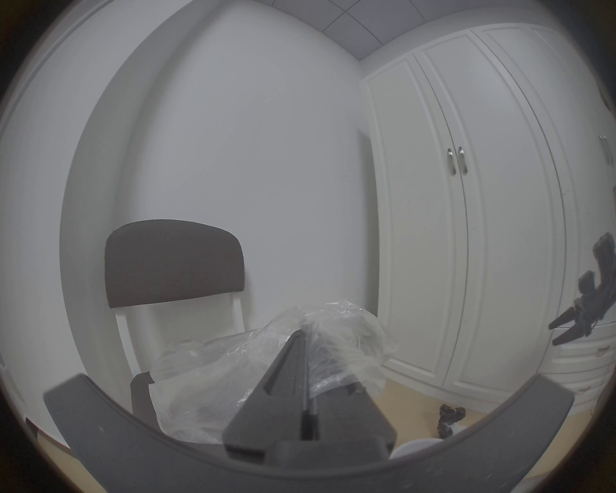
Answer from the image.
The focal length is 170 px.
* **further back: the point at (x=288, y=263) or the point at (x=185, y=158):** The point at (x=288, y=263).
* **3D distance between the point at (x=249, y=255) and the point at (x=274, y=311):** 26 centimetres.
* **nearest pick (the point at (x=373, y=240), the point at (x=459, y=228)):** The point at (x=459, y=228).
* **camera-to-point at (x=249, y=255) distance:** 62 centimetres.
